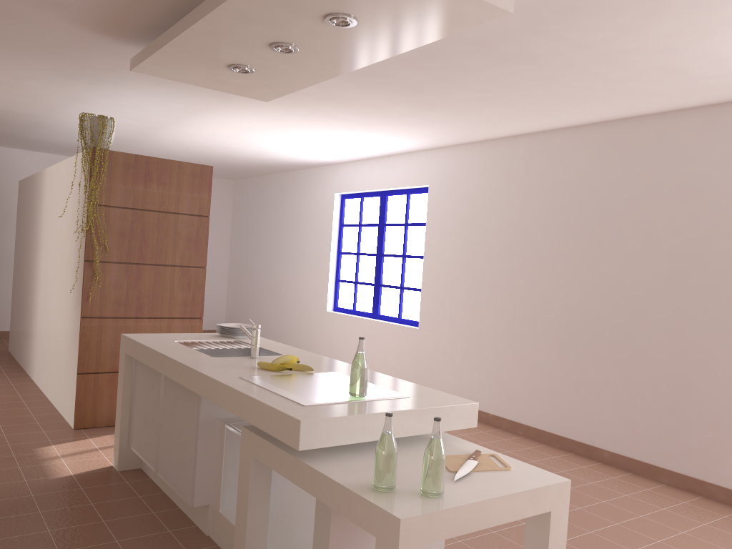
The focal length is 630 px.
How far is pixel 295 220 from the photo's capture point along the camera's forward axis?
844cm

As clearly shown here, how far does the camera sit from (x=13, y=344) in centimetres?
717

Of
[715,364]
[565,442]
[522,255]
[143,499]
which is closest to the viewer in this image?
[143,499]

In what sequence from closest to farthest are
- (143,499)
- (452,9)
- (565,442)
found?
(452,9) < (143,499) < (565,442)

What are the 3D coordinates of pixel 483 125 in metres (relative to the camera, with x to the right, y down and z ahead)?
(0.95, -1.20, 5.11)

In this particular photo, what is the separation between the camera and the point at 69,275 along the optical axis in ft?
15.9

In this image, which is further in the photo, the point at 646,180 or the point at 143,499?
the point at 646,180

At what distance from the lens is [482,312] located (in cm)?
563

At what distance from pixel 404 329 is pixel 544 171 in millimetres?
2209

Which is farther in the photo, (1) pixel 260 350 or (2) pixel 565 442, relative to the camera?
(2) pixel 565 442

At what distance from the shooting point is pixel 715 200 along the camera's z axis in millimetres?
4042

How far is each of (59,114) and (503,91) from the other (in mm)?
4142

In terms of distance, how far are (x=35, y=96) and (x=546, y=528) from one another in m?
5.11

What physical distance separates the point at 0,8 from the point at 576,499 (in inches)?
165

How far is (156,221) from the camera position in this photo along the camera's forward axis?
4.74 metres

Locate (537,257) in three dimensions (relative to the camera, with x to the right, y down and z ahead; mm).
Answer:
(1400, -137, 5164)

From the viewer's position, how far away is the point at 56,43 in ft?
12.4

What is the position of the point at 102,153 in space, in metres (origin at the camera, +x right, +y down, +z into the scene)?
(-1.85, -0.85, 4.46)

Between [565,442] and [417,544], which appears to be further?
[565,442]

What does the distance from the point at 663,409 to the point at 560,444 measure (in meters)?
0.90

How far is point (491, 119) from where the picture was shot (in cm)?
490

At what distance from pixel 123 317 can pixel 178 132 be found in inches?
95.6

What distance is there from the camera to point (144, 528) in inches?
118
